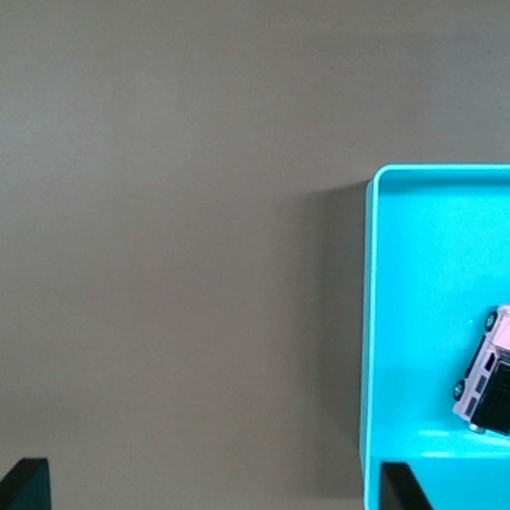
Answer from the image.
1. Approach-axis distance from fingertips to the pink jeep toy, please.
35.9 cm
2. is the gripper right of the pink jeep toy
True or false?
false
